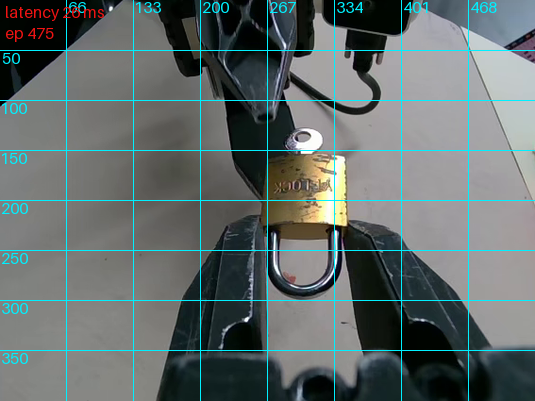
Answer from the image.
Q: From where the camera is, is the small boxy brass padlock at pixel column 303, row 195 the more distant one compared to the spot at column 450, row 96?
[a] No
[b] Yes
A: a
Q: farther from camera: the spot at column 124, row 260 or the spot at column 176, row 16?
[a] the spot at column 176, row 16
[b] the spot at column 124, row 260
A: b
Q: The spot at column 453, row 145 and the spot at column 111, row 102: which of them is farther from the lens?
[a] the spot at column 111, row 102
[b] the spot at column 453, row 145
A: b
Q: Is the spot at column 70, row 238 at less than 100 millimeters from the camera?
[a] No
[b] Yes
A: a
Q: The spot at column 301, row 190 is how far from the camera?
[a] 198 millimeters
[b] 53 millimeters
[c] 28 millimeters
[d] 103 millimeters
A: d
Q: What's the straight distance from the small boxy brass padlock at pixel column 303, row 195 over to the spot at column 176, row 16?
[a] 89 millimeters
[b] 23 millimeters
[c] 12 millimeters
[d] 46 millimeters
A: a
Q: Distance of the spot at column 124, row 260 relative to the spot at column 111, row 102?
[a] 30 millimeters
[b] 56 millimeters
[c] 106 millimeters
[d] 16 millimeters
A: c
